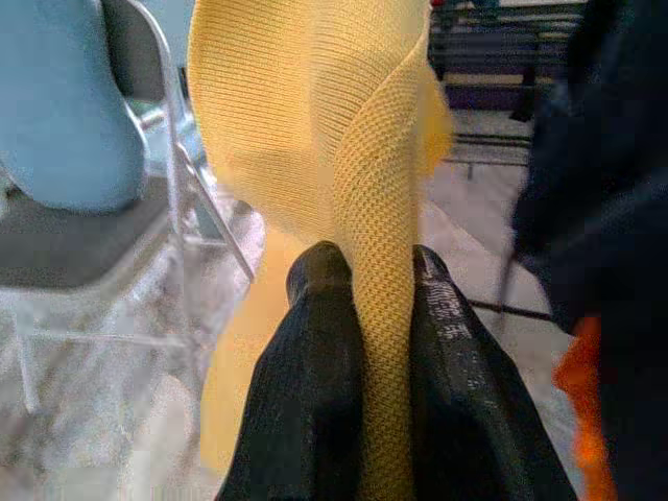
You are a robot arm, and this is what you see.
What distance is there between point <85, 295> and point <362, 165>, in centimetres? approx 66.9 cm
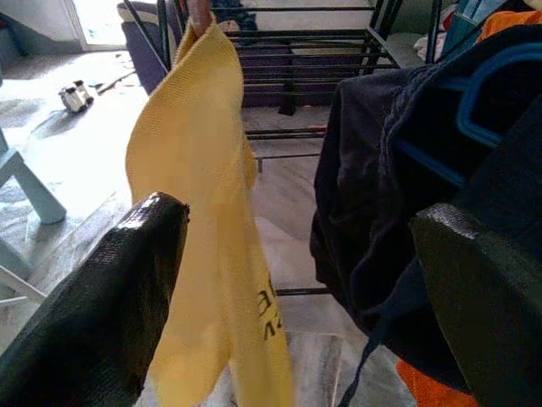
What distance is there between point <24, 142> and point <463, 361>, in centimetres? approx 170.0 cm
